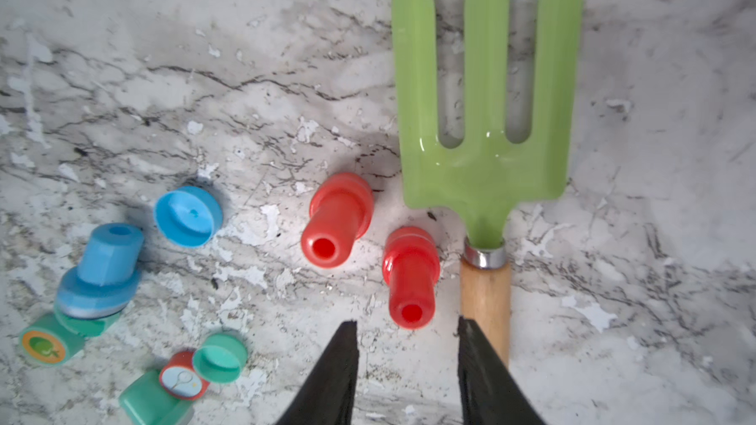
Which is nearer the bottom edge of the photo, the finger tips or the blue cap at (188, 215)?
The finger tips are closer to the bottom edge than the blue cap at (188, 215).
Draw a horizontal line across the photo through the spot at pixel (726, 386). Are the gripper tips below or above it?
The gripper tips appear above the spot at pixel (726, 386) in the photo.
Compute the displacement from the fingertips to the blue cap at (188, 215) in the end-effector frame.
Shift 102 millimeters left, 13 millimeters up and 49 millimeters forward.
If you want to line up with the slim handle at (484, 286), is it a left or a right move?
My answer: right.
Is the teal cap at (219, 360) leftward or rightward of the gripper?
My answer: left.
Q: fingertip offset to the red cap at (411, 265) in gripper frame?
4 millimeters right, 7 millimeters up and 26 millimeters forward from the fingertips.
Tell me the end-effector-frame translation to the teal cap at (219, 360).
The hand-frame displacement from the fingertips to the teal cap at (219, 360) is 104 millimeters left, 70 millimeters down and 37 millimeters forward.
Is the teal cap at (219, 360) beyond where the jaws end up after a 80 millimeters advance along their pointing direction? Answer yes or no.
No
